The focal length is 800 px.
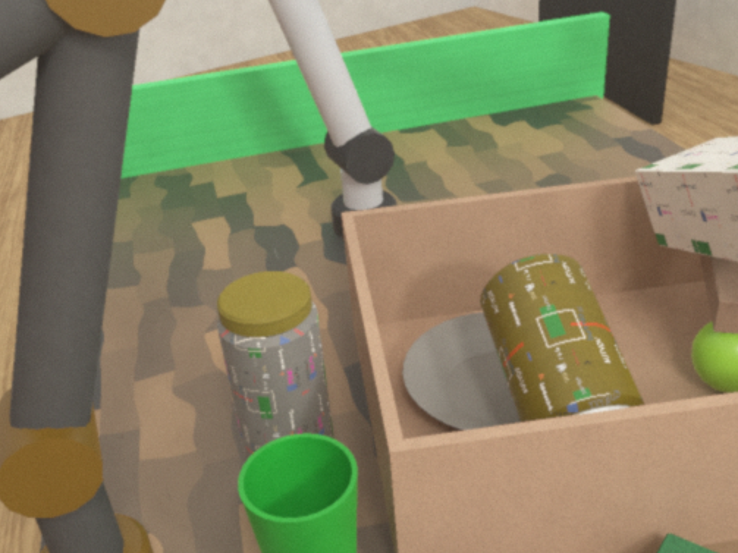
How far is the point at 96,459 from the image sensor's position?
44.1 centimetres

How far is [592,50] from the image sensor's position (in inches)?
47.28

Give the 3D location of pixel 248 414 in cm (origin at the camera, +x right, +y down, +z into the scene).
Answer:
(-8.6, 9.9, 57.3)

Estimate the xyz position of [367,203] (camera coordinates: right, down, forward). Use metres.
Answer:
(-0.002, -0.081, 0.888)

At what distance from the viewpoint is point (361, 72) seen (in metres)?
1.123

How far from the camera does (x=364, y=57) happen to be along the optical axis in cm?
111.4

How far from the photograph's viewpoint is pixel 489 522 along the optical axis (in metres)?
0.487

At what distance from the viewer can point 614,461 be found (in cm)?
47.2

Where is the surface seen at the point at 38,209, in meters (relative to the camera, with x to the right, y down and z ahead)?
(-0.158, -0.032, 0.381)

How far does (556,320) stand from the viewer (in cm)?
54.9

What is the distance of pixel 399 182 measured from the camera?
3.367 ft

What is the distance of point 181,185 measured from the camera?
1.071 meters
